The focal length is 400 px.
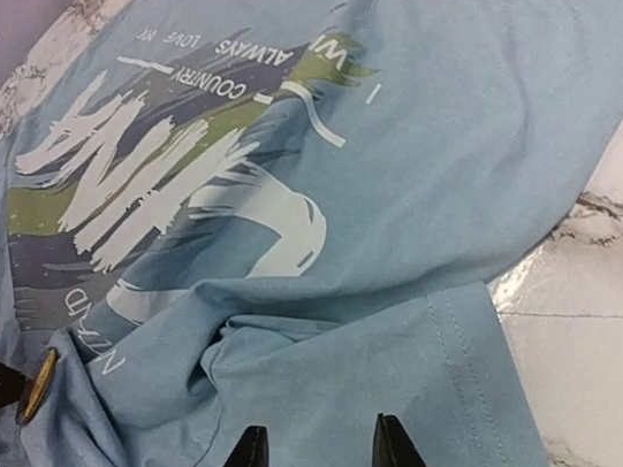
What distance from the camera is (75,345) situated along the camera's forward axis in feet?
0.558

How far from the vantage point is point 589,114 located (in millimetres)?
145

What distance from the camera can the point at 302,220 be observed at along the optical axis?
0.172 meters

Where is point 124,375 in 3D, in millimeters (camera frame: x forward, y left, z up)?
(148, 79, -60)

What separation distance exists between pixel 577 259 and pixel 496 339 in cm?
4.7

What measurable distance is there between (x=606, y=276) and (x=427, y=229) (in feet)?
0.245

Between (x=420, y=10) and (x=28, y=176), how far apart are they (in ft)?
1.059

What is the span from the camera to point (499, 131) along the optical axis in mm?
157

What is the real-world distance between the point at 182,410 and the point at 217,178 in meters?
0.099

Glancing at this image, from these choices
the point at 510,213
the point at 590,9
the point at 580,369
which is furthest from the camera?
the point at 590,9

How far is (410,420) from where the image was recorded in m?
0.124

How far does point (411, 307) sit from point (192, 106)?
0.180m

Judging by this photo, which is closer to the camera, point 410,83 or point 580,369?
point 580,369

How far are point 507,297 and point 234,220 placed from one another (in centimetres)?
11.9

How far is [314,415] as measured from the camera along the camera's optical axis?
0.440 ft

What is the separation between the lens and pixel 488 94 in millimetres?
166

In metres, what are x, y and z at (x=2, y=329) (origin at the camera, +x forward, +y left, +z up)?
(0.220, 0.222, -0.068)

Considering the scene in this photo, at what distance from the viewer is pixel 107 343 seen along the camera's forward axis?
0.544 ft

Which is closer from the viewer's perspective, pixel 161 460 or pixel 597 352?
pixel 597 352

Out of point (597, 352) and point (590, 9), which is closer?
point (597, 352)

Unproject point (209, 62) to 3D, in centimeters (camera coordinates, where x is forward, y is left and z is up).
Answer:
(24.7, 6.9, 11.6)

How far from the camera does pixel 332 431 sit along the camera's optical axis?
131 millimetres

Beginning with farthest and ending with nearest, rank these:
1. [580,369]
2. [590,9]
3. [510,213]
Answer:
[590,9] > [510,213] > [580,369]
